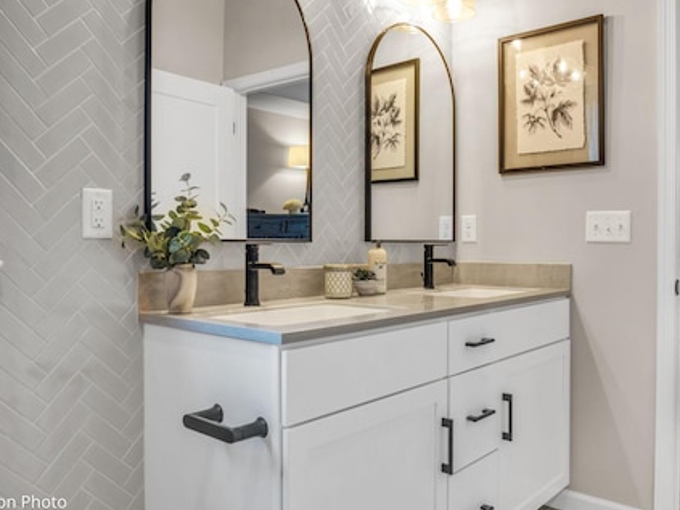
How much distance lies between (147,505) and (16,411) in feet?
1.41

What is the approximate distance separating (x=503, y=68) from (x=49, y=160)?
5.99ft

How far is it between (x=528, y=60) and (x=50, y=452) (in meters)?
2.15

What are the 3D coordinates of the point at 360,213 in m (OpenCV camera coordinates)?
(0.08, -0.16, 2.26)

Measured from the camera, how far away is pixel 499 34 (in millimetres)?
2504

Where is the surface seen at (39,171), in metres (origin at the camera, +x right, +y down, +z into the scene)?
(-0.69, -0.19, 1.39)

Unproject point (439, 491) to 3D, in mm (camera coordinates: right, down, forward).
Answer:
(267, 631, 1620)

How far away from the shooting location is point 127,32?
5.06 feet

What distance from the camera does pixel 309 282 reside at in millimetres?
2029

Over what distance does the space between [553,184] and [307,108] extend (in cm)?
104

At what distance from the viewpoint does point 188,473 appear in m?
1.45

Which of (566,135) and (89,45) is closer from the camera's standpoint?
(89,45)

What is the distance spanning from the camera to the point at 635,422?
2.20m

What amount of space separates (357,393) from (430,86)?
5.13 ft

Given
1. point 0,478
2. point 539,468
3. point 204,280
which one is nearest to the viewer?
point 0,478

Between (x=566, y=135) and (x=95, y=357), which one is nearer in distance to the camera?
(x=95, y=357)

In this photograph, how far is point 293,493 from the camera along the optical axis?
1.25m

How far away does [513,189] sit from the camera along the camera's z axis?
8.14 ft

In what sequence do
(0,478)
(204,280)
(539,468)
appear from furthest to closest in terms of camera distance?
(539,468) > (204,280) > (0,478)

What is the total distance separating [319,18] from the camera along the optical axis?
208 centimetres

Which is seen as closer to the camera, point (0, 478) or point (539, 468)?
point (0, 478)

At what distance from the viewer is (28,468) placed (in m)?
1.40

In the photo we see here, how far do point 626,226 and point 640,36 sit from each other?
2.28 ft
